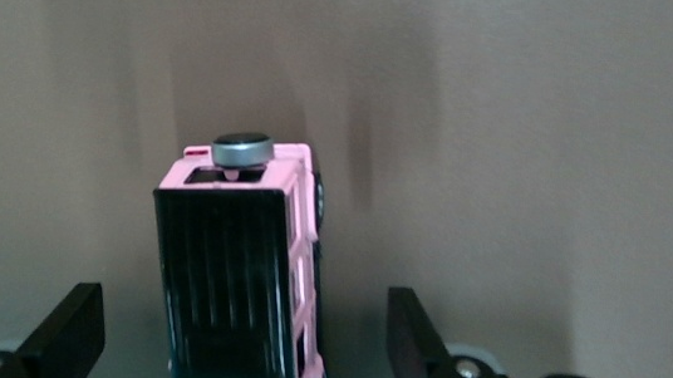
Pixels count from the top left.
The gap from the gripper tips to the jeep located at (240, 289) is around 2.1 centimeters.
